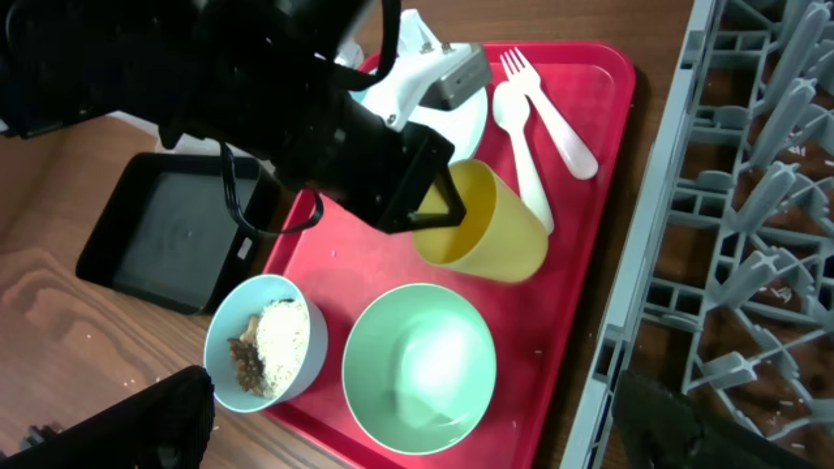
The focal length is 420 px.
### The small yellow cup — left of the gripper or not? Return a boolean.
false

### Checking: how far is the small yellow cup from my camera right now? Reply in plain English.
About 10.6 inches from the camera.

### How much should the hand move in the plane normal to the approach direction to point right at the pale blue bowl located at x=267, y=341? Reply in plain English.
Go 5.5 inches left and 7.4 inches down.

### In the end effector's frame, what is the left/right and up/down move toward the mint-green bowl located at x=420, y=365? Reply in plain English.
You'd move 0.2 inches right and 6.8 inches down.

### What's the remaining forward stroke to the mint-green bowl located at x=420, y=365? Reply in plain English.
Approximately 7.9 inches.

